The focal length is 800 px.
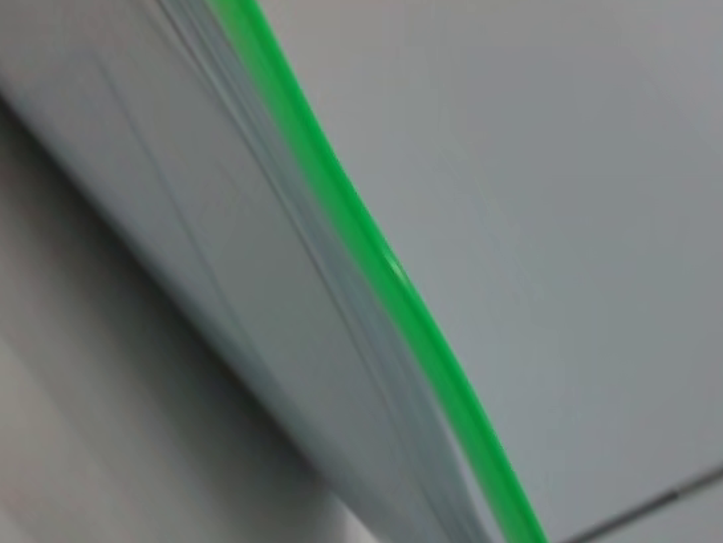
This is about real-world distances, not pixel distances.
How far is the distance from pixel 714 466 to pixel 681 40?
0.136 m

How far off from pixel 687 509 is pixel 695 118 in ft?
0.412

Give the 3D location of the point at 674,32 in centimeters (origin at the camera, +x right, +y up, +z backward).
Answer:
(9.8, 7.5, -25.2)

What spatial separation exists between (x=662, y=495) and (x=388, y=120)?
15.4 cm

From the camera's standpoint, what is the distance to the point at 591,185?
0.260m

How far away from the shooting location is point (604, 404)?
0.860 ft

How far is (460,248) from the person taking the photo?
270 mm

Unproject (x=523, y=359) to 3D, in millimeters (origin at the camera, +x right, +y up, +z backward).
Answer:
(54, -29, -267)

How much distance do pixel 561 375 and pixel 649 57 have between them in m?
0.105

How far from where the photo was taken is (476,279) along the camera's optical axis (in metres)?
0.269

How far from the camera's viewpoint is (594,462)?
0.264 meters

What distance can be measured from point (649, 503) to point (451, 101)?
0.486 ft

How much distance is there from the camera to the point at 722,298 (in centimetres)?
25.3

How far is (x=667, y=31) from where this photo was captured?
0.827 feet

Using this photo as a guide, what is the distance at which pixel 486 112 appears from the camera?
26.6 centimetres

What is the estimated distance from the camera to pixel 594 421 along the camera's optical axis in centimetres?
26.3

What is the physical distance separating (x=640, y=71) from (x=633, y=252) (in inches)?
2.27

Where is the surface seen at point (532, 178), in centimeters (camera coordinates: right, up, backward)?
(5.7, 3.1, -26.4)
